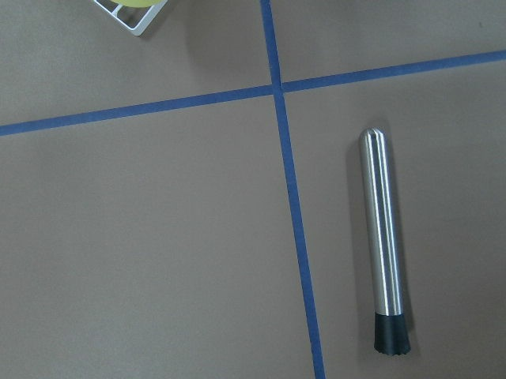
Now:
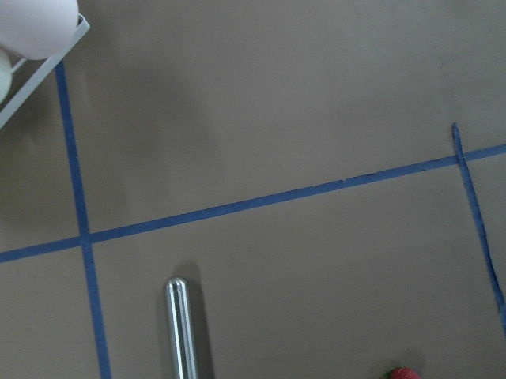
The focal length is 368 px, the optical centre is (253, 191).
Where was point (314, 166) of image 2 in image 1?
out of view
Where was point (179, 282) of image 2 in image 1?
[377, 132]
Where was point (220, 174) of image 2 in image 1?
[417, 29]
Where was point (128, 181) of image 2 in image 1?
[322, 31]
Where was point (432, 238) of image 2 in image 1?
out of view
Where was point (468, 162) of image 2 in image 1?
out of view
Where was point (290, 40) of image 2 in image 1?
out of view
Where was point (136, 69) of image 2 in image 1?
out of view
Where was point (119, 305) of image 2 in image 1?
[310, 155]
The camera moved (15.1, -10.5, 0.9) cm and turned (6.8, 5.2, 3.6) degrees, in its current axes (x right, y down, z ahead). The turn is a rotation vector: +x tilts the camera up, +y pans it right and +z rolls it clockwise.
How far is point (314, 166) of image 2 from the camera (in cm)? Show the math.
Match in image 1: out of view, so can't triangulate
Depth ≈ 38.5 cm
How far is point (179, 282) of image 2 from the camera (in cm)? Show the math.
Match in image 1: (377, 132)
Lens distortion: small
Without the rotation = (377, 132) rotated by (-6.8, -5.2, -3.6) degrees = (337, 171)
Parallax in x = 337 - 179 = 158 px
Pixels from centre = 337 - 253 = 84 px
Depth = (focal length · move right - pixels from centre · move ahead) / parallax = (368 · 15.1 - 84 · 0.9) / 158 = (5556.8 - 75.6) / 158 = 5481.2 / 158 = 34.7 cm
